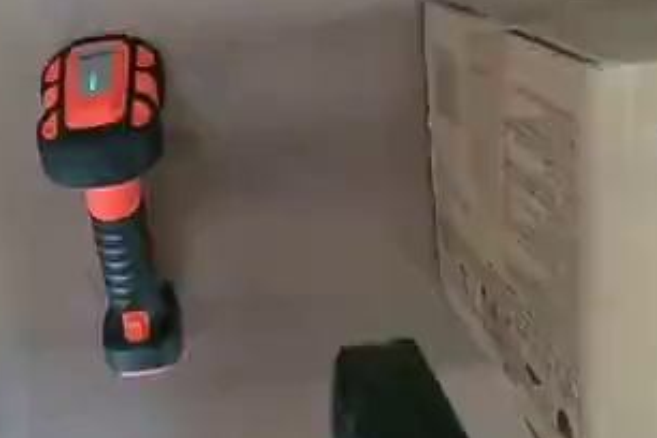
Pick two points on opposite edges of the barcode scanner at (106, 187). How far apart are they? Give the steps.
Real span: about 20.8 cm
Edge pixels: (96, 37), (119, 371)
Span in pixels = sqrt((119 - 96)^2 + (371 - 37)^2) = 335 px
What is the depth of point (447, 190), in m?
0.50
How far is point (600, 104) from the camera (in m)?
0.30
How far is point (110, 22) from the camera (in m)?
0.52
